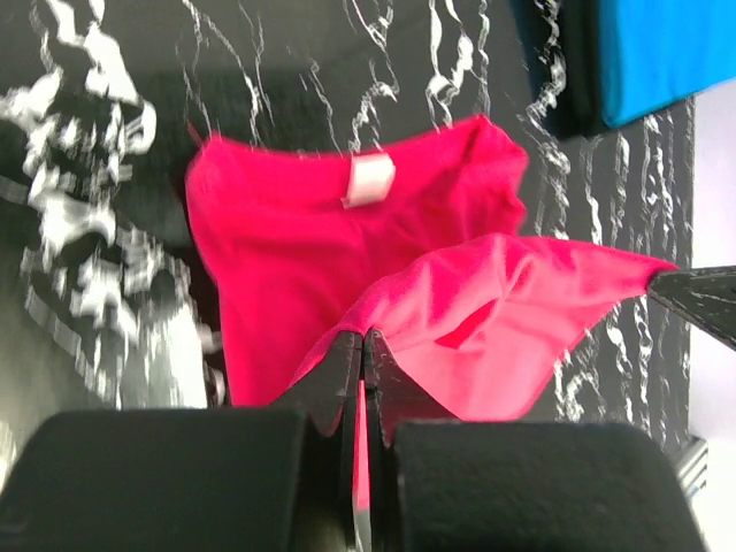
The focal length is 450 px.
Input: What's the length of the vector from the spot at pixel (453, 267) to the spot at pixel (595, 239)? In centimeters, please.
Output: 30 cm
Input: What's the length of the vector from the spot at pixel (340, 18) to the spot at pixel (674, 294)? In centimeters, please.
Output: 23 cm
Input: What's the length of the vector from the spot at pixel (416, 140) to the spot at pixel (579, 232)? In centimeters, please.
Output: 21 cm
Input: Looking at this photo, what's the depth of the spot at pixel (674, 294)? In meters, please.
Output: 0.23 m
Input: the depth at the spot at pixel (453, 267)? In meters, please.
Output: 0.18 m
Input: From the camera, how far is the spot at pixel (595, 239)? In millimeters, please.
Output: 424 mm
